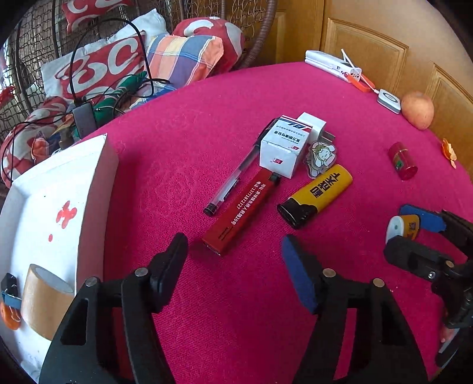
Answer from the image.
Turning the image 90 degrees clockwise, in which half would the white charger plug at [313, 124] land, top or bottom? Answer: bottom
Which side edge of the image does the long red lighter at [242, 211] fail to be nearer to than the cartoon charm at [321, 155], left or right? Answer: right
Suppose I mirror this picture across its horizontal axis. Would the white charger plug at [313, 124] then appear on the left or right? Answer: right
